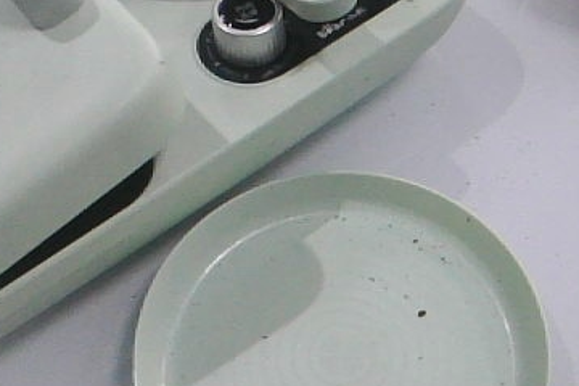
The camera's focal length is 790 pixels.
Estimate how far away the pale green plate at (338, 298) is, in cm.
35.9
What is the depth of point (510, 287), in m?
0.37
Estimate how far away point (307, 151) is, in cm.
42.5
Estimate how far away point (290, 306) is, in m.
0.38
